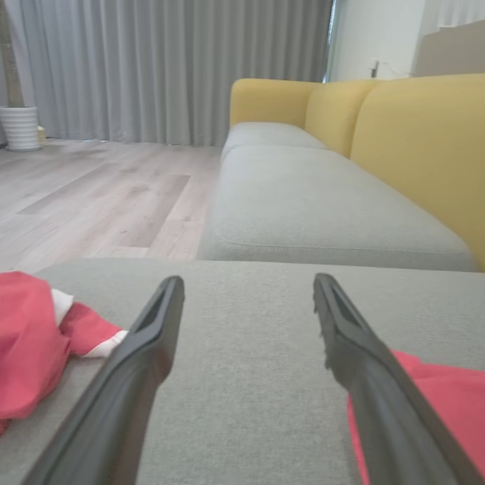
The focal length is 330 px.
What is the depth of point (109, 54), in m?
3.287
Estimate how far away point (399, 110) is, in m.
1.120
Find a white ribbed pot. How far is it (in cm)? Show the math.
Position in the image: (19, 120)
Opposite edges: (4, 129), (37, 126)
Span in the image = √((37 - 4)² + (129 - 126)²) = 33 px
Real span ≈ 27.4 cm
Depth = focal length × real span / span in the image = 330 × 27.4 / 33 = 274.0 cm
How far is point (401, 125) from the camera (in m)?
1.098
